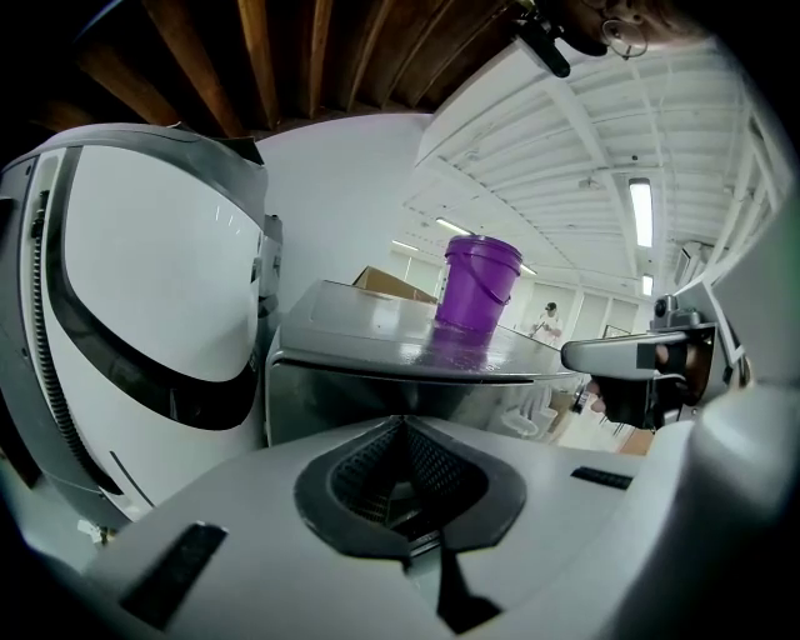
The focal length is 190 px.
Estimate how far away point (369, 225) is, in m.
1.420
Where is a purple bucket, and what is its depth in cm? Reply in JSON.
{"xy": [476, 285], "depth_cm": 33.1}
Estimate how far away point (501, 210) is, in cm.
263.7
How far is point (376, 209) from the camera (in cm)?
139.9
